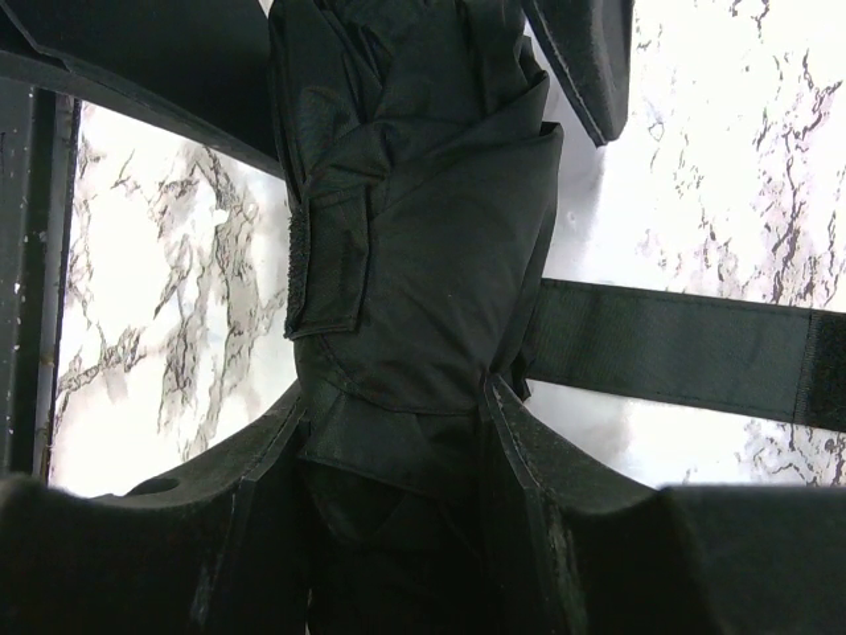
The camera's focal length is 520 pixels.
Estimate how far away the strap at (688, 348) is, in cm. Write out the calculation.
Physical size ≈ 2.9 cm
Opposite edges: (682, 403), (695, 297)
Size in pixels = √((695 - 682)² + (403 - 297)²) = 107 px
Distance from the camera = focal length · physical size / size in pixels = 520 · 2.9 / 107 = 14.1 cm
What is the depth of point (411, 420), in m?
0.107
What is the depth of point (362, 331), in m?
0.107
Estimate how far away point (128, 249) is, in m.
0.201
